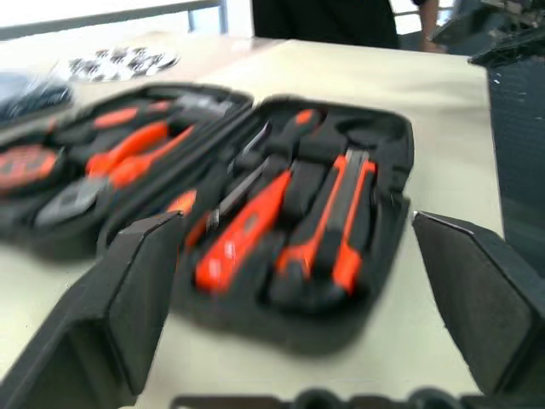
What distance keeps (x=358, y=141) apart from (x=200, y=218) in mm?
152

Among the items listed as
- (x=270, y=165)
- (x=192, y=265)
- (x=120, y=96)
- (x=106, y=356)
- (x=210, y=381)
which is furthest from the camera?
(x=120, y=96)

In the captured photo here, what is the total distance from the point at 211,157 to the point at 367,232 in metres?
0.123

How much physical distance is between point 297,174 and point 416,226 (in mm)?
127

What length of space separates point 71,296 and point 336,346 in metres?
0.112

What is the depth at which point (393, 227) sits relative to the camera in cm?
18.2

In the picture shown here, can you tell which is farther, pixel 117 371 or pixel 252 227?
pixel 252 227

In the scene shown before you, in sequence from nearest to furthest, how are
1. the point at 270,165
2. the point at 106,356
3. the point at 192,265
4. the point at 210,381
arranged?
the point at 106,356, the point at 210,381, the point at 192,265, the point at 270,165

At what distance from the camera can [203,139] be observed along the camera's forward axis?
0.830 feet

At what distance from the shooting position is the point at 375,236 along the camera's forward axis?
17.8 cm

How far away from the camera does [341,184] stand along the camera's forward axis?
0.714ft

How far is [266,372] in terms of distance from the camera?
135mm

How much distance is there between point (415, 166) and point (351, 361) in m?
0.186

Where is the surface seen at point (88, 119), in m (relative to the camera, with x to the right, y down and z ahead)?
(-0.161, -0.076, 0.293)

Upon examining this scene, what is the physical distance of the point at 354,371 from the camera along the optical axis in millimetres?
134

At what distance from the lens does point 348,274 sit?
0.155 meters

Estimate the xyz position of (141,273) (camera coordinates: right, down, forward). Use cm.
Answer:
(-2.7, 1.4, 7.0)

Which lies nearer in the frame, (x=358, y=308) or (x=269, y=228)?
(x=358, y=308)

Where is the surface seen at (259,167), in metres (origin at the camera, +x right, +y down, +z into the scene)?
(-0.009, -0.027, 0.235)

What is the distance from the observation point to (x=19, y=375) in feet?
0.165

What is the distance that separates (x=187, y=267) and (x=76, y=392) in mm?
105

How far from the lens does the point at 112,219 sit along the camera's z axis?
17.7cm
